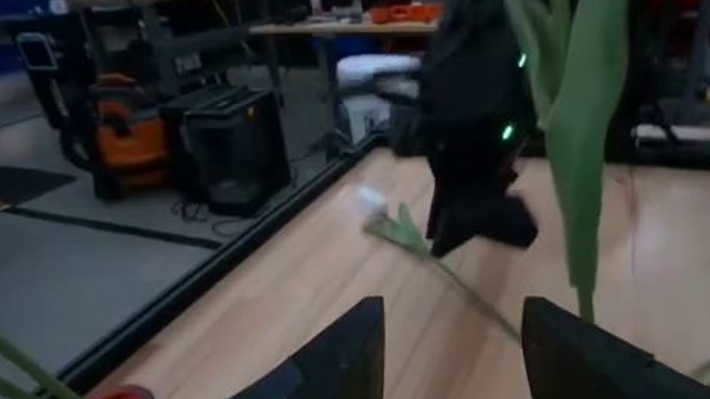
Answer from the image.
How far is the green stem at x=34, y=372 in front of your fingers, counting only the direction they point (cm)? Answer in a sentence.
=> The axial distance from the jaws to the green stem at x=34, y=372 is 6.4 centimetres.
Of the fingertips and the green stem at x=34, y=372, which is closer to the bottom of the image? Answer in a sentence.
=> The green stem at x=34, y=372 is closer to the bottom edge than the fingertips.
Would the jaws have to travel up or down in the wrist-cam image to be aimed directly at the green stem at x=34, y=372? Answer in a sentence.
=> To be aimed dead at the green stem at x=34, y=372, I should move in my camera view down.
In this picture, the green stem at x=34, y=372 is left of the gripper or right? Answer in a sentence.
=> Aligning the TCP with the green stem at x=34, y=372 requires a shift to the left.
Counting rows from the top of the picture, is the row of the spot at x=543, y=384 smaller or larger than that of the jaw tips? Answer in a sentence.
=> The row number is larger for the spot at x=543, y=384.
